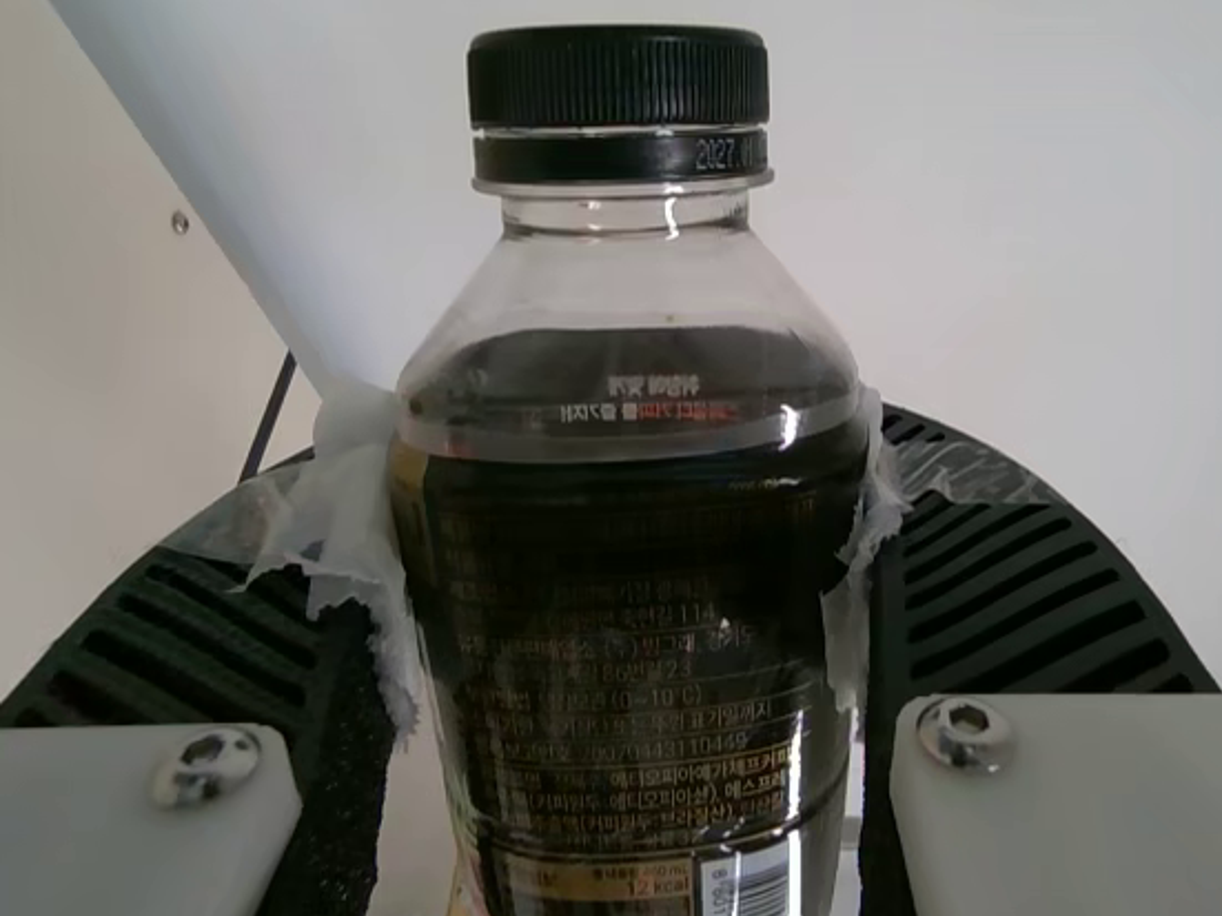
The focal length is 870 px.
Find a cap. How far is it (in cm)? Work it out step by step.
Pixel: (568, 103)
Edges: (618, 27), (618, 180)
Apparent size = 180 - 27 = 153 px
Actual size ~ 1.6 cm
Depth = focal length * actual size / apparent size = 870 * 1.6 / 153 = 9.1 cm
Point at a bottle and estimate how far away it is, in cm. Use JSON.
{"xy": [628, 453], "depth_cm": 8.9}
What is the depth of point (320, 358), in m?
0.72
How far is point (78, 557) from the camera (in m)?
0.50
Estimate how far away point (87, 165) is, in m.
0.50
